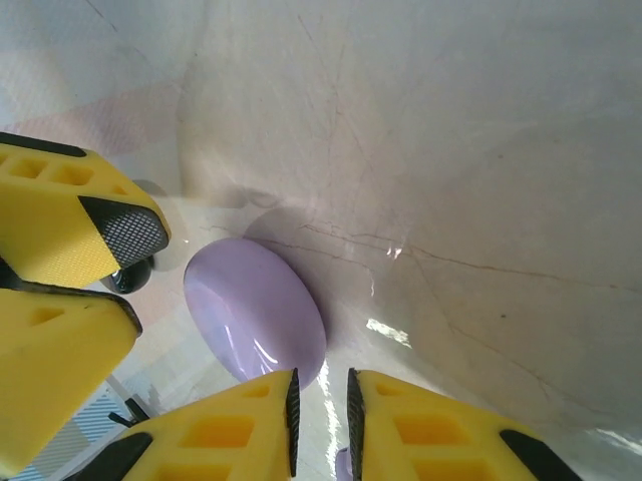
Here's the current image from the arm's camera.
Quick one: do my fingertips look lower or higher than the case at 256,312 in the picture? Lower.
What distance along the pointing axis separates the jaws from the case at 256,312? 11 millimetres.
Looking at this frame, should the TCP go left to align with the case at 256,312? Yes.
